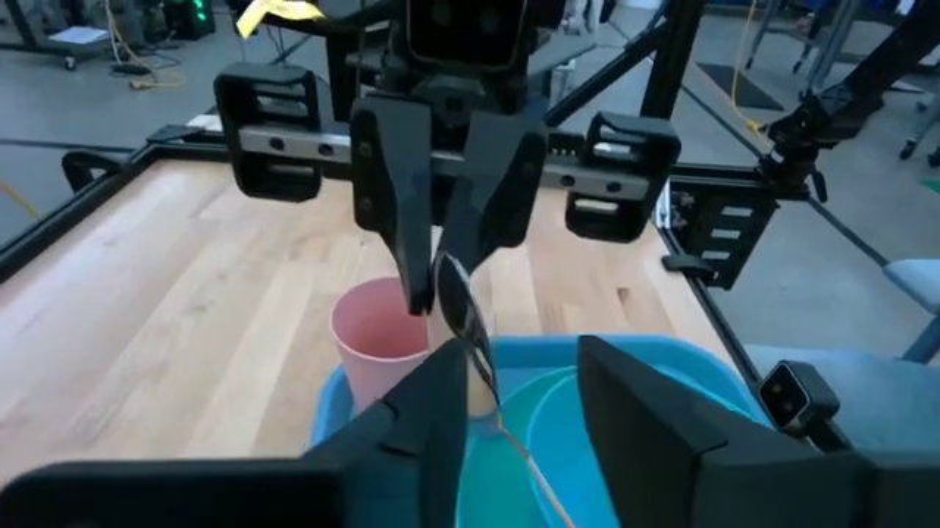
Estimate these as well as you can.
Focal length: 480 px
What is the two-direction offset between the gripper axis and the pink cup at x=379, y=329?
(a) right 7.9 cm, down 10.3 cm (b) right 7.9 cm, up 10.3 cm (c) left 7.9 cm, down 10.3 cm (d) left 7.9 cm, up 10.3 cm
(c) left 7.9 cm, down 10.3 cm

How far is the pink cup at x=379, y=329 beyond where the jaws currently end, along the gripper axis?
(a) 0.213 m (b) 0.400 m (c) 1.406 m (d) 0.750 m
(a) 0.213 m

